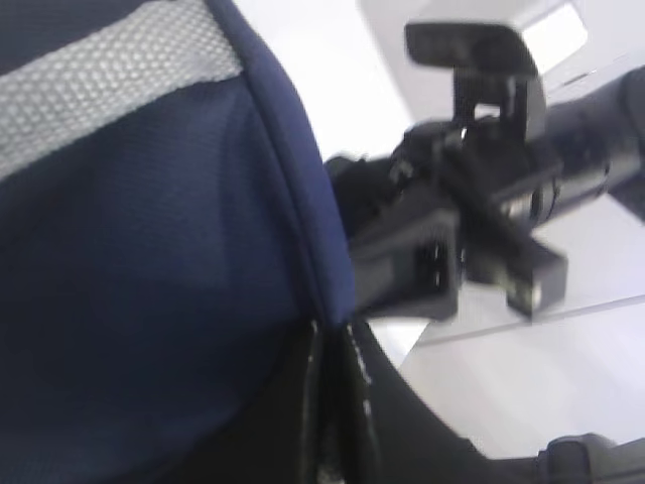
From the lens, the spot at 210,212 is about 0.107 m away.
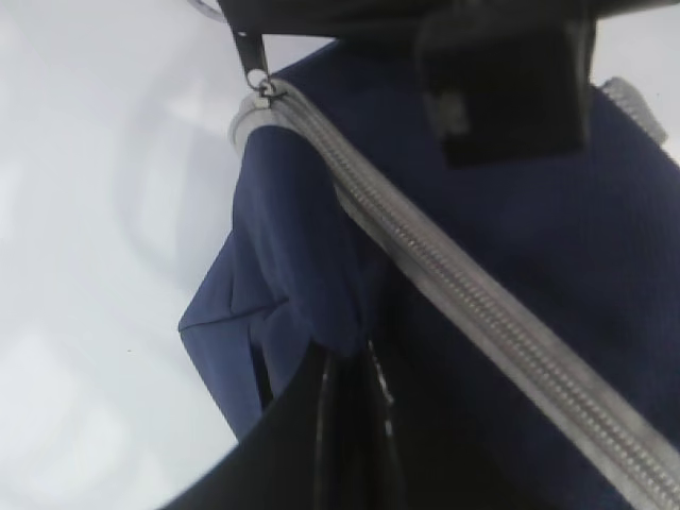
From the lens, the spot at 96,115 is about 0.330 m away.
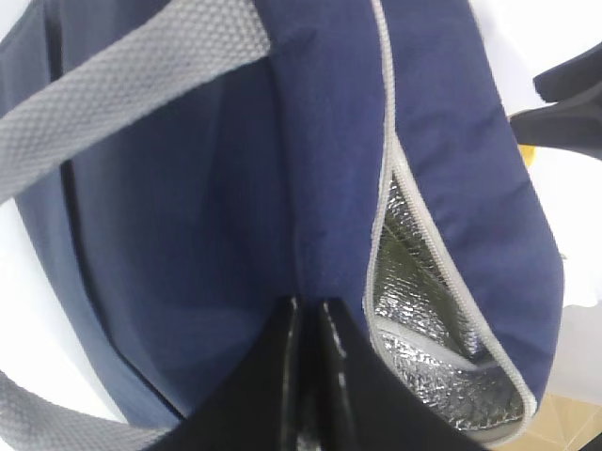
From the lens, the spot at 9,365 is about 0.231 m away.
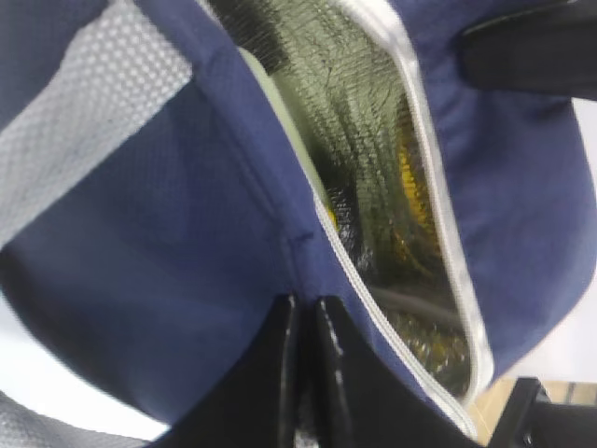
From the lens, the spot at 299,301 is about 0.110 m away.
